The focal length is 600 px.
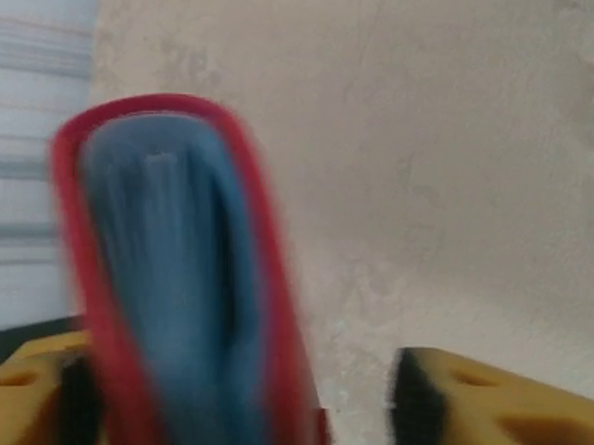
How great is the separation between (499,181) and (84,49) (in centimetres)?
52.0

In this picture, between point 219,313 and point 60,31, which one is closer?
point 219,313

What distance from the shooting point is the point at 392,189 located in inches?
11.00

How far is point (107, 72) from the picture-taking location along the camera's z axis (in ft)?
1.774

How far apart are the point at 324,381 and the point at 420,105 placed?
0.486ft

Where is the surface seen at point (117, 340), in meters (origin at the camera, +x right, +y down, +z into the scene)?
(-0.026, 0.017, 0.086)

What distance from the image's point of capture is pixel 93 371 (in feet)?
0.299

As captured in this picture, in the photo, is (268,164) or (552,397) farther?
(268,164)

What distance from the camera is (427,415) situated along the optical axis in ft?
0.273

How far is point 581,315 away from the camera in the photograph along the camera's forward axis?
0.218m

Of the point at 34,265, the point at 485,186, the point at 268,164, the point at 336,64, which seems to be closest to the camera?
the point at 485,186

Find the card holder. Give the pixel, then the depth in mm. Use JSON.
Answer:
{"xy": [169, 257], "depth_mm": 91}

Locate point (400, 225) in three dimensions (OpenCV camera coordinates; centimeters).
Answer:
(4.6, 0.1, 27.7)

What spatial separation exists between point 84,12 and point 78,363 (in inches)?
24.08

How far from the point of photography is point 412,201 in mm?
271

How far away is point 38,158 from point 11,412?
1.999 ft

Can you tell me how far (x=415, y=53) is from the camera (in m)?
0.267

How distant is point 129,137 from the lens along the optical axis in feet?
0.315
